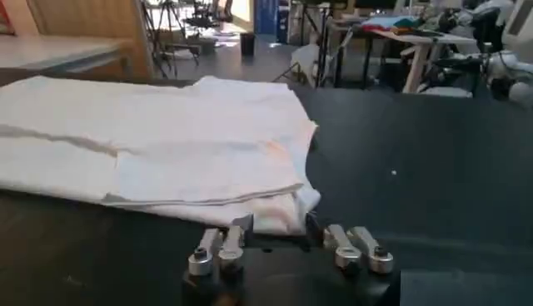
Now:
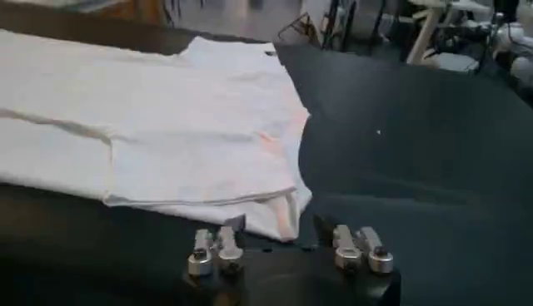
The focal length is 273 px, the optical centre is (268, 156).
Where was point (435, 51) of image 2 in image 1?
[428, 85]
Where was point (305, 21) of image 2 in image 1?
[296, 69]
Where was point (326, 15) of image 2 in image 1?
[315, 62]
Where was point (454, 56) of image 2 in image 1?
[447, 89]
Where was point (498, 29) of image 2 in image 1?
[490, 57]
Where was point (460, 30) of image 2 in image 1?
[451, 62]
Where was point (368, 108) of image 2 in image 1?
[376, 143]
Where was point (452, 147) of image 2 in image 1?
[496, 183]
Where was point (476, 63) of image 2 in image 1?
[470, 94]
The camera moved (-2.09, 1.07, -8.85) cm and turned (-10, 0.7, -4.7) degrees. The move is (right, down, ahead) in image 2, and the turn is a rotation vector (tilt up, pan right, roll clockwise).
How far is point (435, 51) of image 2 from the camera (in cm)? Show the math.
In image 1: (428, 85)
Lens distortion: small
Corrected for the turn = (428, 85) rotated by (10, -0.7, 4.7) degrees = (440, 46)
Parallax in x = 440 − 435 = 5 px, too small to triangulate
Depth by eye ≈ 176.0 cm
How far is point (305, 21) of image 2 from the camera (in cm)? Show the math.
In image 1: (296, 69)
Lens distortion: small
Corrected for the turn = (296, 69) rotated by (10, -0.7, 4.7) degrees = (304, 16)
Parallax in y = 16 − 21 = -5 px, too small to triangulate
Depth by eye ≈ 340.3 cm
